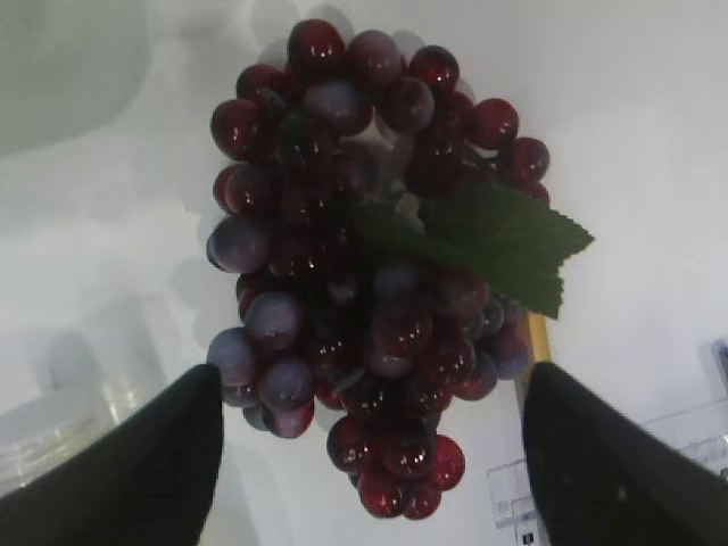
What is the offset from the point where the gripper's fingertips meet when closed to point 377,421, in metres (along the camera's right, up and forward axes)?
(0.002, -0.023, 0.064)

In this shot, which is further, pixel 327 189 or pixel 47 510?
pixel 327 189

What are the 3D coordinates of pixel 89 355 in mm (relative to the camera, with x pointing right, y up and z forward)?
(-104, -38, 213)

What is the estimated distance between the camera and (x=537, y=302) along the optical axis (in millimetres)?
162

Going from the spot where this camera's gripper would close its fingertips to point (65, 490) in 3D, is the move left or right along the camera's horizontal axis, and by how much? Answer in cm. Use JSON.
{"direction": "left", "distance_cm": 4.1}

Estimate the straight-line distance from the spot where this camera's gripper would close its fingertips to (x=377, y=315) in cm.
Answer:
5.1

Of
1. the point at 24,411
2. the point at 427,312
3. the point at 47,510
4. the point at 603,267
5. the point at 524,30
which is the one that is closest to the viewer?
the point at 47,510

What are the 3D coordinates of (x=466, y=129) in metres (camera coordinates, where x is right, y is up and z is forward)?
(0.038, 0.047, 0.208)

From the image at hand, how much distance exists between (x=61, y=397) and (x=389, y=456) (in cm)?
11.6

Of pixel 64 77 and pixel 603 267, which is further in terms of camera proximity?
pixel 603 267

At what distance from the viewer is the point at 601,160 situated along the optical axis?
0.244 meters

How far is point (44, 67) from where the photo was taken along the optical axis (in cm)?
19.6

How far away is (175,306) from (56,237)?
4.9cm

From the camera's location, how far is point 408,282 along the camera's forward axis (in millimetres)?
169

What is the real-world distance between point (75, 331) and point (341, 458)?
110 millimetres

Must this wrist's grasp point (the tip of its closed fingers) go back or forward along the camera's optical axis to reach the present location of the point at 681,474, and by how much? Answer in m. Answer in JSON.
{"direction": "back", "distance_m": 0.043}

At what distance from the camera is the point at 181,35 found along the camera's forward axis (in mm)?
203

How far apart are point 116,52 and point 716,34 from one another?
248mm

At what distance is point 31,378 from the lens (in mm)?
210

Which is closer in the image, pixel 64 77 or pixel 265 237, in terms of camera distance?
pixel 265 237

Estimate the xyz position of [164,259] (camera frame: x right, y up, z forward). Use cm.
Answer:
(-7.6, -0.2, 21.3)

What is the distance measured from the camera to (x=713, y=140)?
0.254 metres

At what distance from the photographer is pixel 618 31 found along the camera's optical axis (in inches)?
9.35

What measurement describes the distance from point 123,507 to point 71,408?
0.127m

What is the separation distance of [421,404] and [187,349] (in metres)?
0.098

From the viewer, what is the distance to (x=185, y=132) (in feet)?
0.684

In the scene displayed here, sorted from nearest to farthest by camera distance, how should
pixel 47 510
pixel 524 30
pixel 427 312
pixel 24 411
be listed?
1. pixel 47 510
2. pixel 427 312
3. pixel 24 411
4. pixel 524 30
